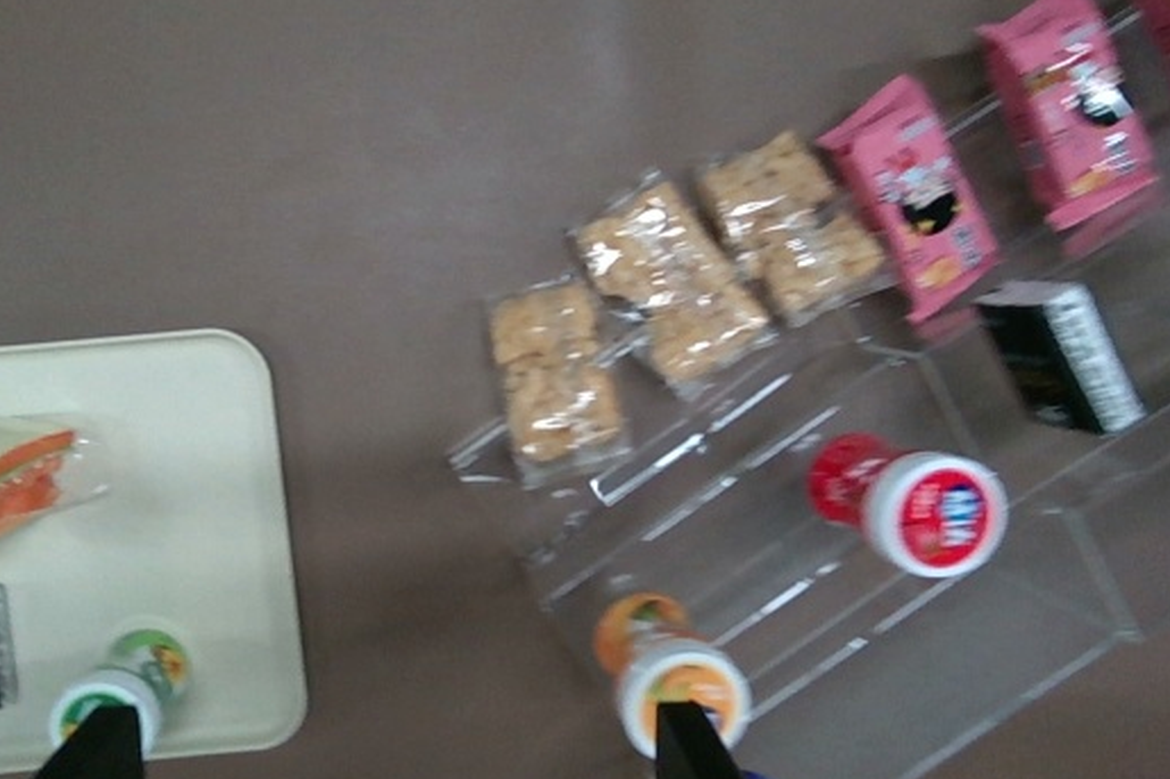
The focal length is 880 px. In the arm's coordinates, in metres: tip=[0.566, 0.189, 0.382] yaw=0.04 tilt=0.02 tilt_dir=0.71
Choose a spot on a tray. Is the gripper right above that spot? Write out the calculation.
Tray: at (178, 457)
Where the gripper would land: (437, 426)
Error right in the picture ≈ -0.158 m
Error up in the picture ≈ -0.015 m
Picture right, in the arm's axes = (cos(yaw), sin(yaw)) = (cos(0.04), sin(0.04)) = (0.999, 0.040)
Picture up, in the arm's axes = (-sin(yaw), cos(yaw)) = (-0.040, 0.999)
Move = error right × picture right + error up × picture up = -0.158 × (0.999, 0.040) + (-0.015) × (-0.040, 0.999) = (-0.157, -0.021) m
New position = tip + move = (0.566, 0.189) + (-0.157, -0.021) = (0.409, 0.168) m
Length of the move = √((-0.157)² + (-0.021)²) = 0.158 m
Lined up (within 0.02 m)? 0.158 ≥ 0.02, so no
